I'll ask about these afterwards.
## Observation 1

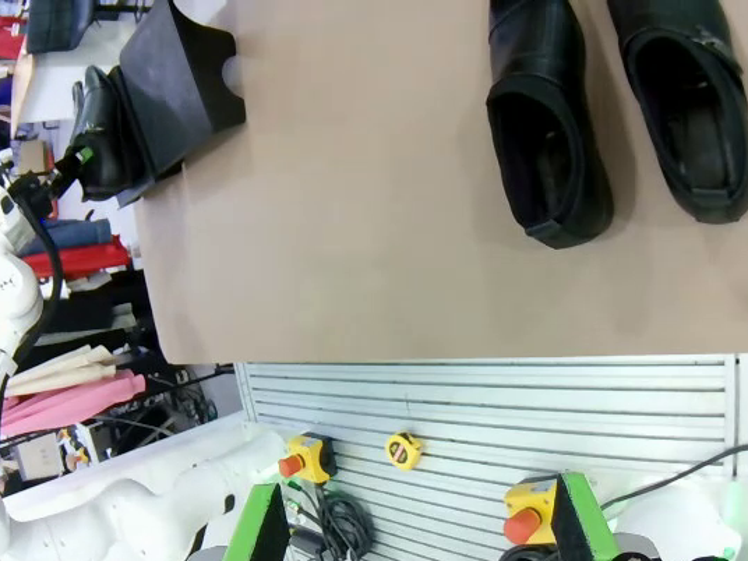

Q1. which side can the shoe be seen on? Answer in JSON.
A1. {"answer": "right"}

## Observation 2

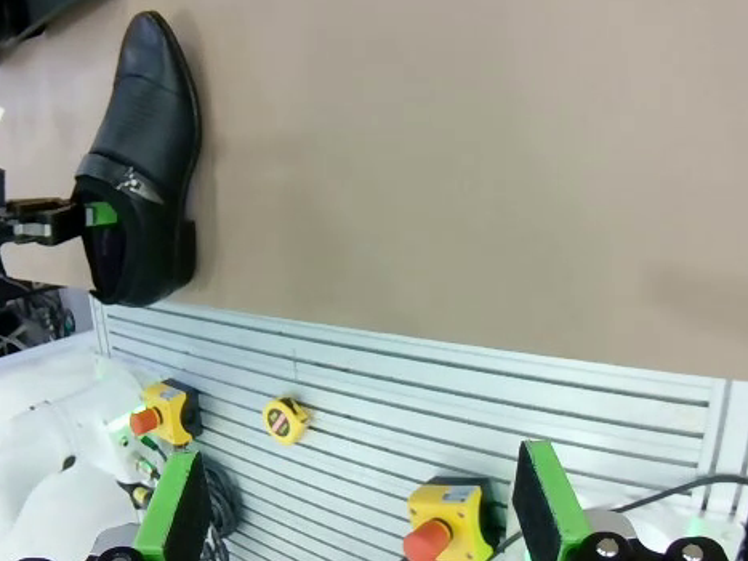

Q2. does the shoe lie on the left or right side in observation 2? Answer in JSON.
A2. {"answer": "left"}

